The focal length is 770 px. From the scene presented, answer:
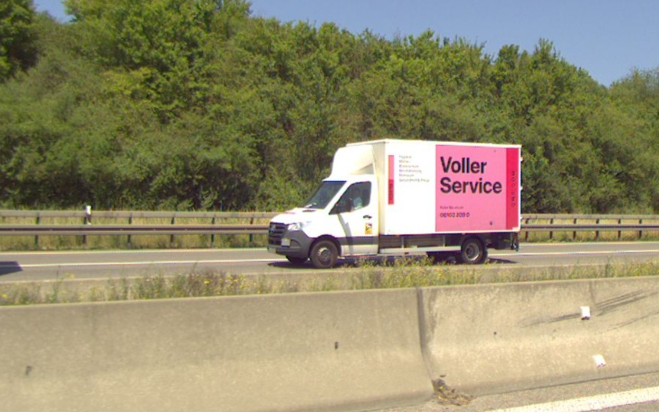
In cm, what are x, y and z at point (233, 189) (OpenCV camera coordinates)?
(-440, -72, 3661)

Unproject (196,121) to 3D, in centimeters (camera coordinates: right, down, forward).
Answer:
(-635, -391, 3813)

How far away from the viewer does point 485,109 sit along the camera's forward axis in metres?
47.0

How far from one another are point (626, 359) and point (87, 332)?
446cm

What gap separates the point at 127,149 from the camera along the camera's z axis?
35.4 meters

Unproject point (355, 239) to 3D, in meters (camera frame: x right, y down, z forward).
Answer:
(0.69, 0.79, 19.25)

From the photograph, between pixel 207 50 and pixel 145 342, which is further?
pixel 207 50

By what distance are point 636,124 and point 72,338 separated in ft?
194

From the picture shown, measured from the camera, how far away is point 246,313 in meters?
5.44

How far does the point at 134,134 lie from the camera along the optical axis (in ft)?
120

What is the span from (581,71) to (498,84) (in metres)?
14.6

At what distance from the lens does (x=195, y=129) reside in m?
37.9

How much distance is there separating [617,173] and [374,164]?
34216 millimetres

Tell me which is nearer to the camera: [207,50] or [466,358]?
[466,358]

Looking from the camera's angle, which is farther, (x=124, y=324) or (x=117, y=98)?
(x=117, y=98)

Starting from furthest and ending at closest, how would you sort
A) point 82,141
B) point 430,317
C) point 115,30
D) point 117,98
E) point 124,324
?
1. point 115,30
2. point 117,98
3. point 82,141
4. point 430,317
5. point 124,324

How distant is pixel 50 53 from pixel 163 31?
554 cm

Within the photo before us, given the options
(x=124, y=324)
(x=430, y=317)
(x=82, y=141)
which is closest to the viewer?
(x=124, y=324)

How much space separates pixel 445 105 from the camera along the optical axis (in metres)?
42.7

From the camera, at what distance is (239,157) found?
35966 mm

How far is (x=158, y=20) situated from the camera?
4131 cm

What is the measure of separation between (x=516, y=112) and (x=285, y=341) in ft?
141

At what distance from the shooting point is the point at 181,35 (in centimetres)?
4215
